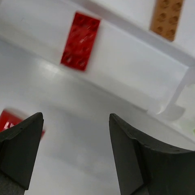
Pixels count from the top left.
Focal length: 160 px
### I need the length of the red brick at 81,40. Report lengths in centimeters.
6.3 cm

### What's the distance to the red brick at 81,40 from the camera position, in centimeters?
18.4 cm

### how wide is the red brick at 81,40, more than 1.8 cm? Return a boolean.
true

